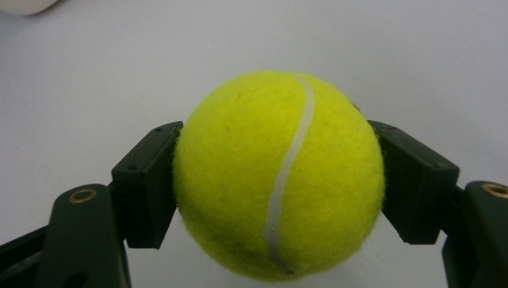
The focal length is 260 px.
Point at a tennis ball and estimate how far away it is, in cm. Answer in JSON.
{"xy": [279, 179], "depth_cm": 6.5}
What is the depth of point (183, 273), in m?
0.163
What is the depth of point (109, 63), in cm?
21.4
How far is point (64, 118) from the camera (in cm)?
20.4
